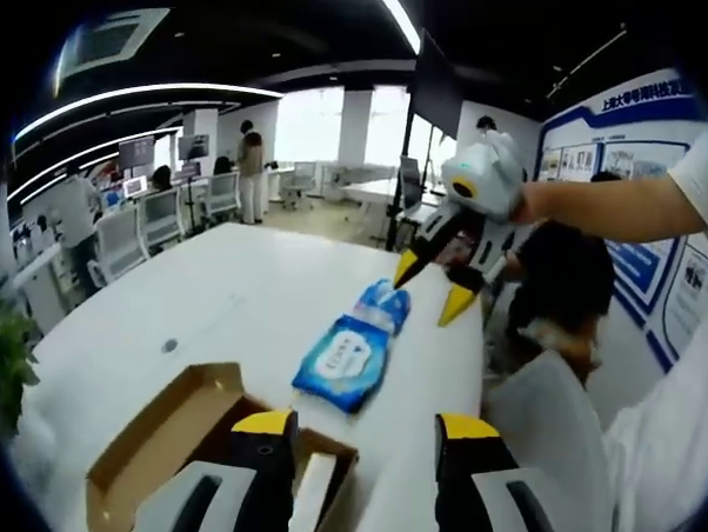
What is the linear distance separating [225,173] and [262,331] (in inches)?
115.11

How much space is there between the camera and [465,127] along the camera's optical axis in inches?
143.66

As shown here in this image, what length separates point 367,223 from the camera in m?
2.45

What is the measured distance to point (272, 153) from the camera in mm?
4993

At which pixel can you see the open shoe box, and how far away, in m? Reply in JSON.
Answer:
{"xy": [179, 441], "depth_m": 0.188}

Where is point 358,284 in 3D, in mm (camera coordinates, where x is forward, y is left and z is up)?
(680, -11, -50)

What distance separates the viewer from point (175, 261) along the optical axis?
76.0cm

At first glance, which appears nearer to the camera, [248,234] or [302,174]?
[248,234]

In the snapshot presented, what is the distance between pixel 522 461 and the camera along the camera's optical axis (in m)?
0.18

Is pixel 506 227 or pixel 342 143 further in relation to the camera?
pixel 342 143

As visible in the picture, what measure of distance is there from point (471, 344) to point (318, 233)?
2863 mm

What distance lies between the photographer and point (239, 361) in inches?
15.84

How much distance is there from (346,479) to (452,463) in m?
0.20

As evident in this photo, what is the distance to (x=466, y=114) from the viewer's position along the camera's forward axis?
11.690 ft

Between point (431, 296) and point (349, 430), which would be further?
point (431, 296)

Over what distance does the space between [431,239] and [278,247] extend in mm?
712

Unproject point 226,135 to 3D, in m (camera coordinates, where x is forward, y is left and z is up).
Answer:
(5.092, 3.238, 3.401)

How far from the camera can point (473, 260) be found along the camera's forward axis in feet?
0.75
